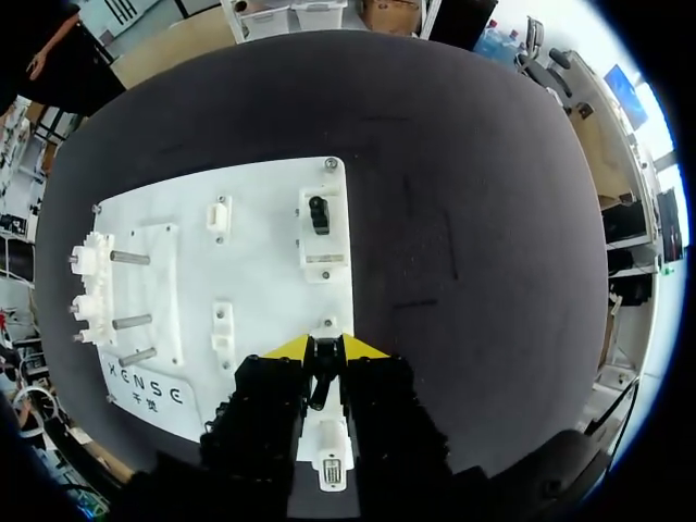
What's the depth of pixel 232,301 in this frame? It's about 0.153 meters away.
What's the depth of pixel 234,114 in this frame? It's about 0.178 meters away.
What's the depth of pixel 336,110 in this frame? It's about 0.178 meters away.
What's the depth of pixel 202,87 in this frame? It's about 0.183 meters away.
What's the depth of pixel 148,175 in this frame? It's about 0.171 meters away.
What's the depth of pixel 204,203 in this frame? It's about 0.160 meters away.
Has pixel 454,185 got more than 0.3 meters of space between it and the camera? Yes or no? no
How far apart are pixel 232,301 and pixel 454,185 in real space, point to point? Just about 0.199 meters.
